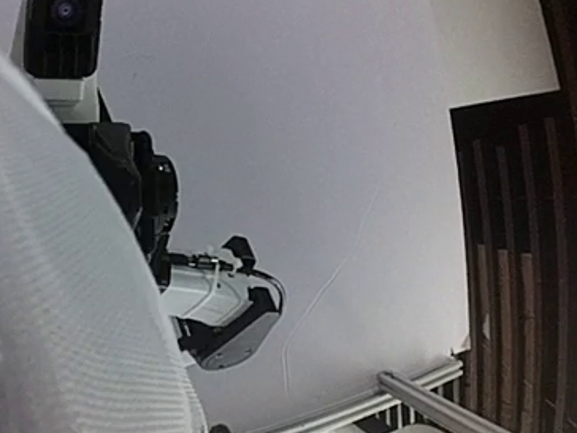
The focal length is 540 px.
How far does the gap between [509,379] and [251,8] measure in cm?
251.6

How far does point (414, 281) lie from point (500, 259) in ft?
5.818

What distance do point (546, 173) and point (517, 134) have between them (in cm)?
21.9

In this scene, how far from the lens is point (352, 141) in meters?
0.929

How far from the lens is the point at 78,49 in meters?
0.240

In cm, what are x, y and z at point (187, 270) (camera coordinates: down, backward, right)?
(4.7, -45.9, -8.6)

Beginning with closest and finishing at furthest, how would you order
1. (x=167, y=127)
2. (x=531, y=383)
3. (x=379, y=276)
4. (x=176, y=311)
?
(x=176, y=311)
(x=167, y=127)
(x=379, y=276)
(x=531, y=383)

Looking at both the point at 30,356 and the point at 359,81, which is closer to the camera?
the point at 30,356

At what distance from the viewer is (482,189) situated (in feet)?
8.469

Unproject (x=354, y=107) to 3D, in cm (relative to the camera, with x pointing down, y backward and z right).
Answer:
(-18.7, -92.6, 11.6)

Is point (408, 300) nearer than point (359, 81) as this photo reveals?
No

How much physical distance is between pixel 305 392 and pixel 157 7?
27.25 inches

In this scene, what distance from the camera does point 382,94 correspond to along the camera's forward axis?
949 millimetres

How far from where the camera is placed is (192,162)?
81.6 centimetres

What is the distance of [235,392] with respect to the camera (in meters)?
0.874

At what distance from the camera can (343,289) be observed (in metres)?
0.943

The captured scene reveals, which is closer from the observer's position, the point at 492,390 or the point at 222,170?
the point at 222,170

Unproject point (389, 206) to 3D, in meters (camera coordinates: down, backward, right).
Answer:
(-0.016, -0.970, 0.182)

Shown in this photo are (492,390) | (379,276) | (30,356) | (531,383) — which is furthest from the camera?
(492,390)

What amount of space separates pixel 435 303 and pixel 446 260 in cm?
8.5

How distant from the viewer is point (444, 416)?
829 mm

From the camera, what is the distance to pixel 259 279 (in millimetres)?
521

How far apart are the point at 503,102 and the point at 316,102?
67.57 inches
